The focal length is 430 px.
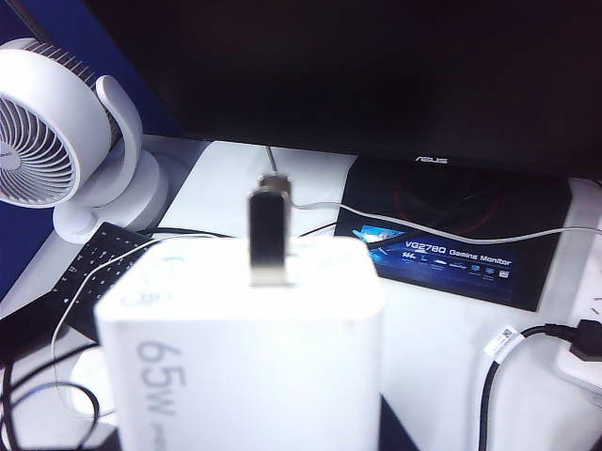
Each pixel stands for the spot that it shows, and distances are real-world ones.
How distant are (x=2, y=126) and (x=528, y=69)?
583mm

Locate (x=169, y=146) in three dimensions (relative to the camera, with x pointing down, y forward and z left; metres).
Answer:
(-0.152, 0.832, 0.265)

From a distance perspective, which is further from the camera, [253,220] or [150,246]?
[150,246]

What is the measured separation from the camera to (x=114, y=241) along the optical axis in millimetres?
641

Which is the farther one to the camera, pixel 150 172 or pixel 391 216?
pixel 150 172

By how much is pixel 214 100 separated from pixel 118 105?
9.94 inches

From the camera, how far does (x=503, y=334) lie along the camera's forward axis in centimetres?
42.3

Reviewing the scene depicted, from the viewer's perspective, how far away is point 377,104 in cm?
37.6

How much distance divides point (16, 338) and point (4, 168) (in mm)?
230

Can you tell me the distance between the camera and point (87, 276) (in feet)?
2.009

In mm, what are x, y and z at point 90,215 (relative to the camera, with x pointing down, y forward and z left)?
(-14, 714, 358)

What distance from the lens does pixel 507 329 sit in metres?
0.424

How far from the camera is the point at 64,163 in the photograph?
1.898ft

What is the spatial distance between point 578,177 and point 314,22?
0.257m

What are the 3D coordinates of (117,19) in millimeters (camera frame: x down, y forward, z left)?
(-189, 396, 174)

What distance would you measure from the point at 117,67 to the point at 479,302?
0.659 metres

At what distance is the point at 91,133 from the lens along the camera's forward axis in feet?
1.946

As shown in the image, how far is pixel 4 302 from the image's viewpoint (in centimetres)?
68.3

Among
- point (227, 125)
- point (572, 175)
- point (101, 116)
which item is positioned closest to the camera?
point (572, 175)

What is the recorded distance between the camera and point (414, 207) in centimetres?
54.4

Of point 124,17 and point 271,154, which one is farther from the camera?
point 271,154

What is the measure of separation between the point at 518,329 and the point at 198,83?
41.6cm

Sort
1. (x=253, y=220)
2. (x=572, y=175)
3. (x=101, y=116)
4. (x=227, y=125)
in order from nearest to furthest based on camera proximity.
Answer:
(x=253, y=220), (x=572, y=175), (x=227, y=125), (x=101, y=116)
